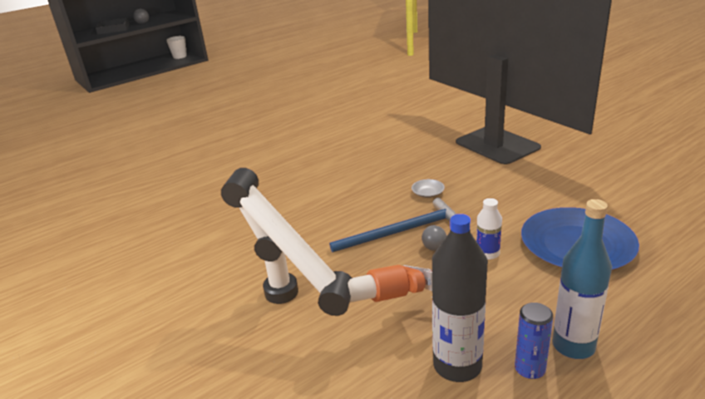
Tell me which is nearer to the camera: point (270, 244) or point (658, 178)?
point (270, 244)

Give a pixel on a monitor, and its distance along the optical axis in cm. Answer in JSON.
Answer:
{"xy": [520, 63], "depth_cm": 155.1}

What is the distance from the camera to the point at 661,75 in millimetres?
2126

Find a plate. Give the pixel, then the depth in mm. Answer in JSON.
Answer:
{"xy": [565, 229], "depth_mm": 1333}

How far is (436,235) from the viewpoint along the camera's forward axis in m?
1.28

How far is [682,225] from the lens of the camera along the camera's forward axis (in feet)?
4.32

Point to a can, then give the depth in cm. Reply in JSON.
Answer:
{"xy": [533, 340], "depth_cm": 92.7}

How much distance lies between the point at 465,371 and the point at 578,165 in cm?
85.8

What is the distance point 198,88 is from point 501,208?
152.2cm

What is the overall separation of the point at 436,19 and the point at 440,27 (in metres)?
0.03

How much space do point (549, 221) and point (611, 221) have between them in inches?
5.36

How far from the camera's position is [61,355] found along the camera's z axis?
1.12 metres

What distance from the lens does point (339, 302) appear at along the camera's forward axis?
999 millimetres

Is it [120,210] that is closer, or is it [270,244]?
[270,244]

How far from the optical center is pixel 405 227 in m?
1.38

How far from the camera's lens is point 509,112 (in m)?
1.95

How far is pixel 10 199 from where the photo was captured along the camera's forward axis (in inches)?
67.10

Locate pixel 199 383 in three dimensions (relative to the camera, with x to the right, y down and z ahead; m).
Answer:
(-0.278, 0.335, 1.029)

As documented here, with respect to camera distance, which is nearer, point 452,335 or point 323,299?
point 452,335

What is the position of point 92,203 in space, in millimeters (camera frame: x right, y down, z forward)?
(-753, 11, 1640)

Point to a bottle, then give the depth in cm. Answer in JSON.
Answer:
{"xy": [490, 229], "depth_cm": 122.7}
